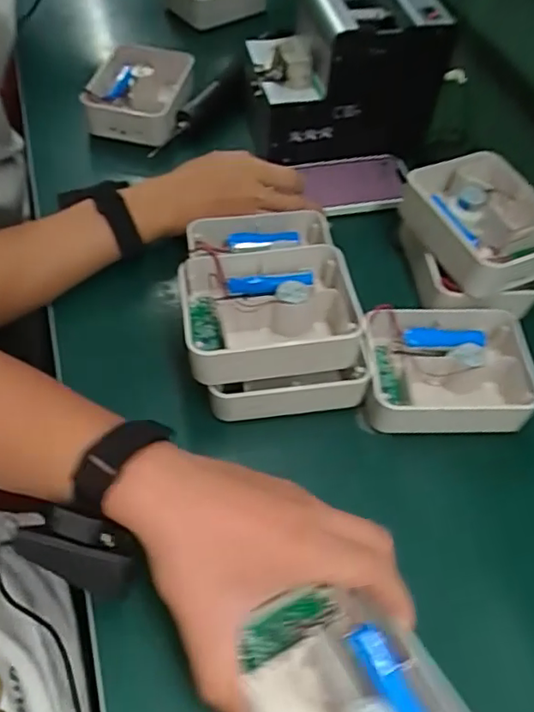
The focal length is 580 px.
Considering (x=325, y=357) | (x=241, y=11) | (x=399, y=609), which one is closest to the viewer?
(x=399, y=609)

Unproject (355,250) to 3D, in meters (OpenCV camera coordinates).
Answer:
(0.090, -0.107, 0.599)

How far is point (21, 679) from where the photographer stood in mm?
369

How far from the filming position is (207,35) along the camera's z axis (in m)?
0.864

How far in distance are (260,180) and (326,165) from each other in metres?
0.120

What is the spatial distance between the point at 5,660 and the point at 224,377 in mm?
237

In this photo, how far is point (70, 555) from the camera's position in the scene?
31.9 centimetres

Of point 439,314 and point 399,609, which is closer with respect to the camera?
point 399,609

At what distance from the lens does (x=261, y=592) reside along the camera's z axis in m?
0.304

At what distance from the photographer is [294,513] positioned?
1.061ft

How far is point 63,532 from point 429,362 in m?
0.297

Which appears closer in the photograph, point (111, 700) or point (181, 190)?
point (111, 700)

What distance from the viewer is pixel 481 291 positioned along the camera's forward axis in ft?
1.616

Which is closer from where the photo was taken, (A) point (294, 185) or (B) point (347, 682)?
(B) point (347, 682)

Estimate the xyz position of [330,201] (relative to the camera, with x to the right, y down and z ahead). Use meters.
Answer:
(0.065, -0.160, 0.607)

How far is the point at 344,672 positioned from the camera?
0.339 meters

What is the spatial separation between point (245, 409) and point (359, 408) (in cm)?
9.9

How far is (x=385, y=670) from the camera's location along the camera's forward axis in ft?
1.085

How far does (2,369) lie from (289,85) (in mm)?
418

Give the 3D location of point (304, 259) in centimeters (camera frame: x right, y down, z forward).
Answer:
(3.0, -7.6, 46.1)

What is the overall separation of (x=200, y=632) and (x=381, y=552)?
0.365 feet

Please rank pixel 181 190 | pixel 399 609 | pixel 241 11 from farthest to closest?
pixel 241 11, pixel 181 190, pixel 399 609

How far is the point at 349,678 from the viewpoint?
1.109ft
